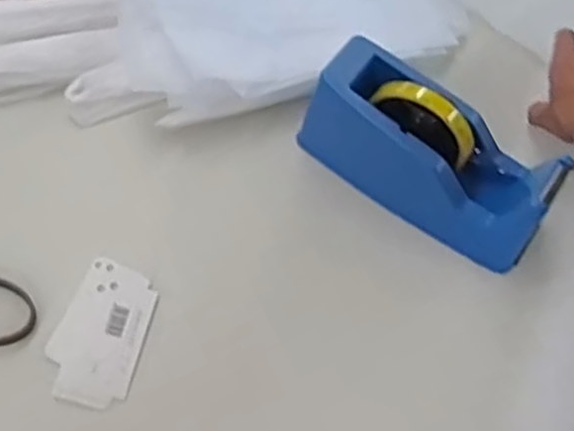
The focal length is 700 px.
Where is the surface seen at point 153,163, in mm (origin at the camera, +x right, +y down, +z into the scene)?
(-116, -45, 602)

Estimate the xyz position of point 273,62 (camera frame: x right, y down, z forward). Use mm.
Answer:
(-11, -129, 590)

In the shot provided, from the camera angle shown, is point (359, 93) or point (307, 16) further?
point (307, 16)

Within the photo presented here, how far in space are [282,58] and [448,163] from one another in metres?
0.171

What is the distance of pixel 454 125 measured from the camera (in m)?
0.507

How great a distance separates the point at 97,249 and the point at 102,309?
7.5 centimetres

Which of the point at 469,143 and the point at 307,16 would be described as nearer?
the point at 469,143

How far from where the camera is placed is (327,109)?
54.7 centimetres

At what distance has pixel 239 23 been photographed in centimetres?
59.0

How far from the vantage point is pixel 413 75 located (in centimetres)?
54.1

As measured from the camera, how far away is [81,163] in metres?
0.592

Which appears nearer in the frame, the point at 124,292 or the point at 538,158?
the point at 124,292

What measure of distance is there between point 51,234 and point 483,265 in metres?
0.356

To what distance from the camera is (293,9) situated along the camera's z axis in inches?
24.26

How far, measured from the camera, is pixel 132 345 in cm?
51.2

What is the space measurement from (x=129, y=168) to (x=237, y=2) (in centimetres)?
17.0

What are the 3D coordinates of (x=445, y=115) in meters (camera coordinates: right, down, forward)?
(0.113, -0.072, 0.506)

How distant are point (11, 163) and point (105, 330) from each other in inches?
7.11

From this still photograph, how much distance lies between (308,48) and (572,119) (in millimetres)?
220

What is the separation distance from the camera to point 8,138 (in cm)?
58.4

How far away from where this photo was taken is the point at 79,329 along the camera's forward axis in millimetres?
509
